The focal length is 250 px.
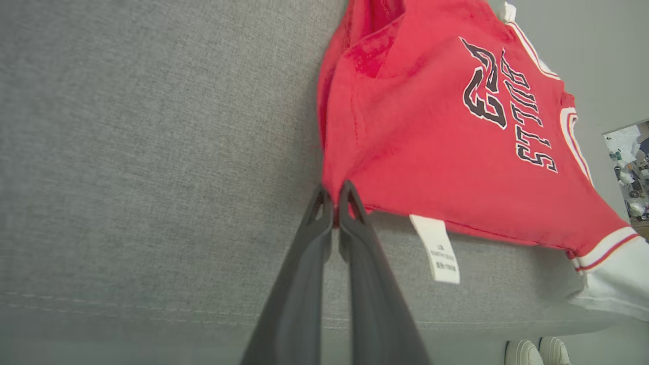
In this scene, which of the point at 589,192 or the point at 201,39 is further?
the point at 589,192

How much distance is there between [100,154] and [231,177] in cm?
6.0

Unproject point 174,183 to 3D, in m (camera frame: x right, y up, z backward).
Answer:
(-0.076, -0.004, -0.125)

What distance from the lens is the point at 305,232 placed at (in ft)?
0.264

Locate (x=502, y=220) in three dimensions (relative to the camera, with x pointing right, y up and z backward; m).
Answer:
(0.142, -0.037, -0.195)

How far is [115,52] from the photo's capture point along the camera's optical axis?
0.396 ft

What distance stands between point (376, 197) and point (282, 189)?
58mm

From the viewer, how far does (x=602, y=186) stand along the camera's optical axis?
38.3cm

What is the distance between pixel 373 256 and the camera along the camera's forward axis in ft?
0.237

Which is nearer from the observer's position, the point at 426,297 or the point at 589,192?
the point at 426,297

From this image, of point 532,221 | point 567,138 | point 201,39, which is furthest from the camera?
point 567,138

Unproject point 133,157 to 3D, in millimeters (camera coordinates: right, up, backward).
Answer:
(-93, 8, -118)

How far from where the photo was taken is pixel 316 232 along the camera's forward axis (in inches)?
3.15

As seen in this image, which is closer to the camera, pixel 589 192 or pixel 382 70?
pixel 382 70

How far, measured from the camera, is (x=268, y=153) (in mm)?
146

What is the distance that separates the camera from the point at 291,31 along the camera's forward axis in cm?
16.9

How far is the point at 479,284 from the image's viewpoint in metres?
0.214

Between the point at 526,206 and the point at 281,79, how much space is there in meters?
0.232

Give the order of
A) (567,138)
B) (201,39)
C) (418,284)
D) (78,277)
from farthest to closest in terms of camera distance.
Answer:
(567,138) → (418,284) → (201,39) → (78,277)

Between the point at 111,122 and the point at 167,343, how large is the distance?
0.391 ft

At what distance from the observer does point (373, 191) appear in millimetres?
154

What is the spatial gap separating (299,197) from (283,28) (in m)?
0.115

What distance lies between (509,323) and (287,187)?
26.1 cm
